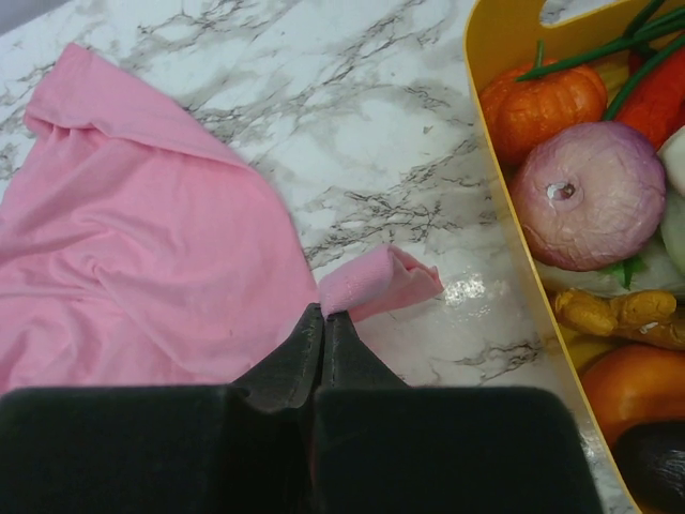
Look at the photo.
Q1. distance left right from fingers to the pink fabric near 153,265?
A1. Around 170 mm left.

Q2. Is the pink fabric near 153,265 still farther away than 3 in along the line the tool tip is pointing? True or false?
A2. true

